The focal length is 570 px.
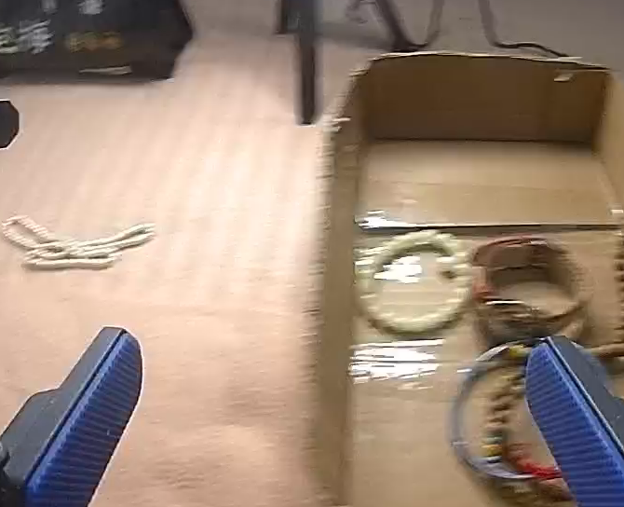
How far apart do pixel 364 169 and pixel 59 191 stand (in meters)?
0.212

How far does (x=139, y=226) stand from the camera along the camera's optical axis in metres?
0.345

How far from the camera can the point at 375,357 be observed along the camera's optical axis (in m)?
0.272

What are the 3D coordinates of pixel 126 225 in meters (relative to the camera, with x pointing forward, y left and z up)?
(0.348, 0.117, 0.016)

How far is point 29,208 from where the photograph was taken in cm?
36.4

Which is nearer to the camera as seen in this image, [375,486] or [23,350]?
[375,486]

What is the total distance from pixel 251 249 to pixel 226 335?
5.7 centimetres

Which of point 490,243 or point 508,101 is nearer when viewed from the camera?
point 490,243

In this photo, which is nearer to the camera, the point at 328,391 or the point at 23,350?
the point at 328,391

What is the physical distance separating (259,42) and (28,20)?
8.33 inches

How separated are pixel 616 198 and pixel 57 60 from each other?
451 mm

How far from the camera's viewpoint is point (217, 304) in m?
0.305

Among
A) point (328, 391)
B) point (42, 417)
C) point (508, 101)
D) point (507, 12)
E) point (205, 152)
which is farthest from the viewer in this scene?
point (507, 12)

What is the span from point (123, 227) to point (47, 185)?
0.276 ft

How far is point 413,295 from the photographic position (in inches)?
11.48

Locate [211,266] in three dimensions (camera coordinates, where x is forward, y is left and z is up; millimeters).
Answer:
(322, 57, -8)

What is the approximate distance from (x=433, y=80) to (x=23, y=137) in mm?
321

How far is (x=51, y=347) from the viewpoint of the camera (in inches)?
11.55

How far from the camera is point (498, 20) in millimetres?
467

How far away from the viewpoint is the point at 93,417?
3.60 inches

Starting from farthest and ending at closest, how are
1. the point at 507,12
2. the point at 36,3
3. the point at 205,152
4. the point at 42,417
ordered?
the point at 507,12 → the point at 36,3 → the point at 205,152 → the point at 42,417

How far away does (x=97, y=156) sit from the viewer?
15.47 inches

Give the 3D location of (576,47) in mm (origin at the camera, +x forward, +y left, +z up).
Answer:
(435, -231, 173)
